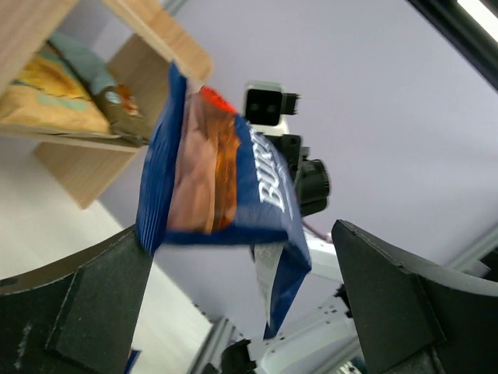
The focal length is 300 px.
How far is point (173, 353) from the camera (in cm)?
62.7
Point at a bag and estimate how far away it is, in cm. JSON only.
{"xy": [216, 187], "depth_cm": 14.7}
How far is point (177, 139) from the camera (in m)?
0.16
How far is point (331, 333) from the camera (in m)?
0.52
